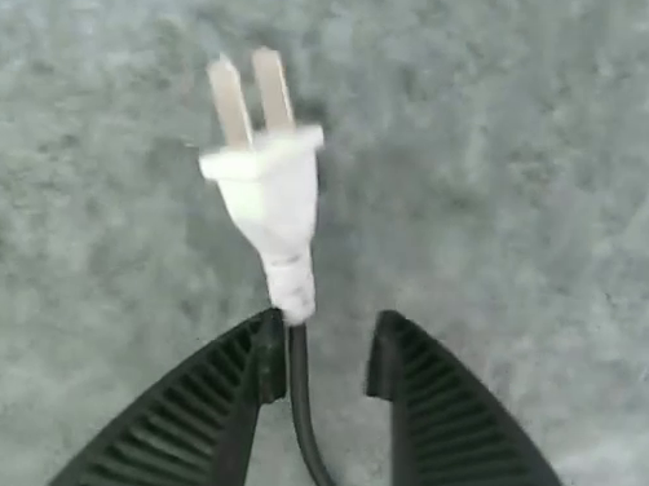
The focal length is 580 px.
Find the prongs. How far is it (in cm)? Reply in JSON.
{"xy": [273, 88], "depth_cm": 11.4}
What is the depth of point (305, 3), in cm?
11.3
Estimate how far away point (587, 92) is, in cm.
12.5
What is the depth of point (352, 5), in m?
0.114
